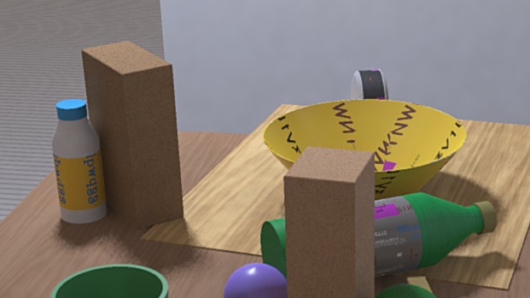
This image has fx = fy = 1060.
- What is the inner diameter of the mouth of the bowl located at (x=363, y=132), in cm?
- 21.0 cm
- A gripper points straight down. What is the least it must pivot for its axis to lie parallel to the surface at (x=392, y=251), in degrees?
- 5°
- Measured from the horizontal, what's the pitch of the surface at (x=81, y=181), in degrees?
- 90°
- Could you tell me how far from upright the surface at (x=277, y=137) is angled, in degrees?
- 37°
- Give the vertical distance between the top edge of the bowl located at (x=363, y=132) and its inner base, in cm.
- 6.8 cm
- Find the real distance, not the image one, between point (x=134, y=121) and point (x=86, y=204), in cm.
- 11.6 cm
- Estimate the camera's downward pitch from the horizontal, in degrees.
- 22°
